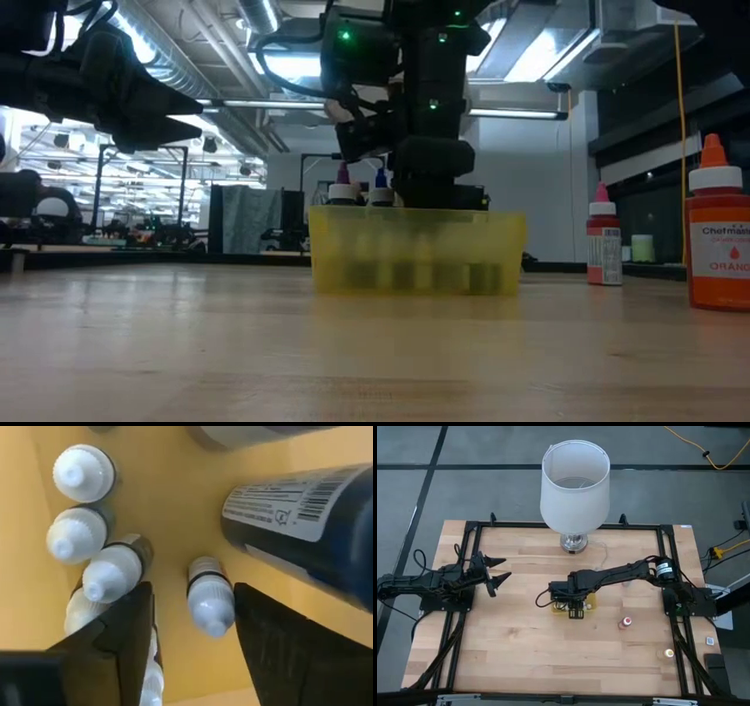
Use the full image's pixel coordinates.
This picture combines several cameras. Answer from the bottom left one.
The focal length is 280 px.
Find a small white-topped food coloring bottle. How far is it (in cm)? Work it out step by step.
Pixel: (210, 595)
Endpoints: (188, 596), (234, 596)
Span in the image = 234 - 188 = 46 px
Real span: about 1.6 cm
Depth = focal length * real span / span in the image = 280 * 1.6 / 46 = 9.7 cm
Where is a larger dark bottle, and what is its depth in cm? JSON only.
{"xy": [320, 522], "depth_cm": 6.4}
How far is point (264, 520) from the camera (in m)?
0.087
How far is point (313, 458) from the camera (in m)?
0.133
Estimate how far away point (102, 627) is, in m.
0.070
